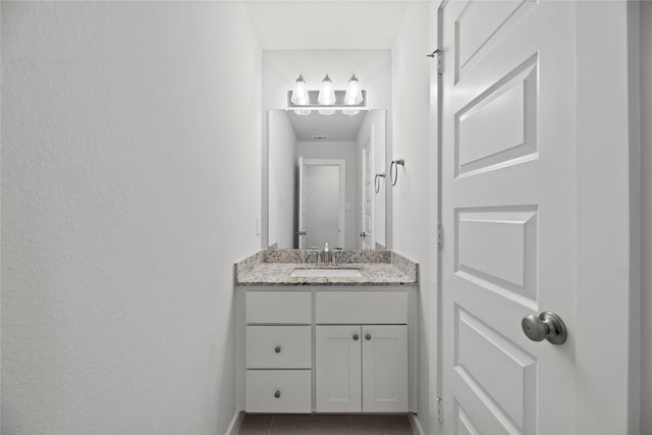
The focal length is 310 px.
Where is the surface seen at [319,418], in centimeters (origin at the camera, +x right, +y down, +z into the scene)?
(-4, 116, 181)

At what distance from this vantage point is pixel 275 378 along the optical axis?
1.73 meters

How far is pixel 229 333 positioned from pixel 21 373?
46.4 inches

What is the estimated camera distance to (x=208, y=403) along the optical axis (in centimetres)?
131

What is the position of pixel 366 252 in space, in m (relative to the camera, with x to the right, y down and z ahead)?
(0.30, 0.26, 2.34)

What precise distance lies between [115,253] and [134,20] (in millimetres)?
585

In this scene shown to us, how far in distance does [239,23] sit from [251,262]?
1382mm

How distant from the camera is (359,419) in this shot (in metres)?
1.82

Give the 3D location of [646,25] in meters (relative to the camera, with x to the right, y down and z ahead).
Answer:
(0.51, -0.30, 0.50)

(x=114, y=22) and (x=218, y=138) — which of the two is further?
(x=218, y=138)

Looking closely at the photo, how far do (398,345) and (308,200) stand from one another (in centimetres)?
120

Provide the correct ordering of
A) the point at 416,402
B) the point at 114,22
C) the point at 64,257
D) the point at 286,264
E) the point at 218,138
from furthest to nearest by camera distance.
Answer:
the point at 286,264 > the point at 416,402 > the point at 218,138 > the point at 114,22 > the point at 64,257

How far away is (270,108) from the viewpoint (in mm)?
2350

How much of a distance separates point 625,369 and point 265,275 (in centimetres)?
160

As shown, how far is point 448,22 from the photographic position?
4.04 ft

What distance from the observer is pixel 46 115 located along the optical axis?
0.56m

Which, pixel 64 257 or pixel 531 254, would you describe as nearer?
pixel 64 257

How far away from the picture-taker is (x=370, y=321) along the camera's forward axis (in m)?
1.73

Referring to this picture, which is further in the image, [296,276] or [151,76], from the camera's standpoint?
[296,276]

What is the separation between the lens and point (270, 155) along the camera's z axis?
2348 millimetres

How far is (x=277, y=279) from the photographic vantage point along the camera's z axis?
1756mm

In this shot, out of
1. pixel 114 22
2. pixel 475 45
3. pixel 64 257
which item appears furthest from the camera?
pixel 475 45

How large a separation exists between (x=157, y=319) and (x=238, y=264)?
0.84 meters
